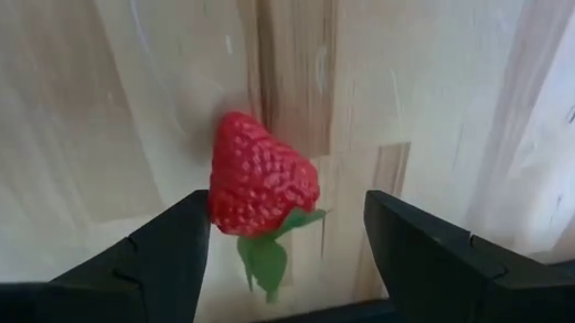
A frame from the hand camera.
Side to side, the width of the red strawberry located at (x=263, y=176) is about 3.0 centimetres.
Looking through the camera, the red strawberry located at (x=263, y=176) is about 9.9 centimetres away.
